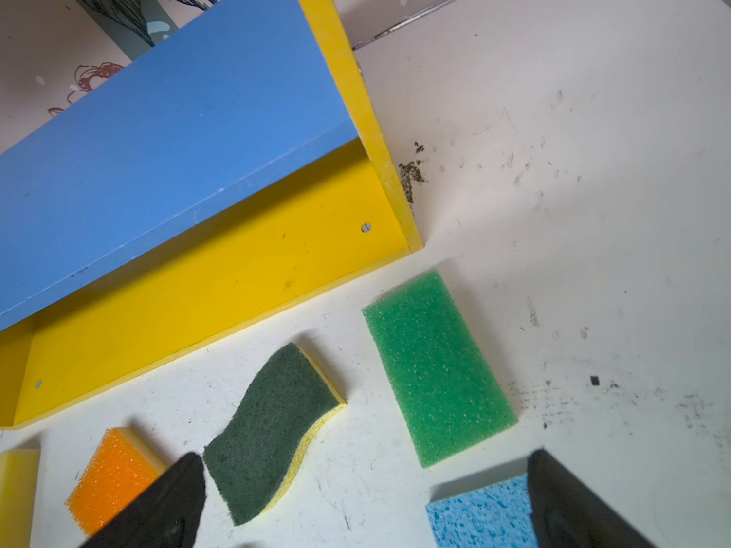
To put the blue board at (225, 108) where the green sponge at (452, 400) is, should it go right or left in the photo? right
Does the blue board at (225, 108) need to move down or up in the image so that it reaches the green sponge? down
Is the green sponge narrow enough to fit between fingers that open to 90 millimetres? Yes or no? yes
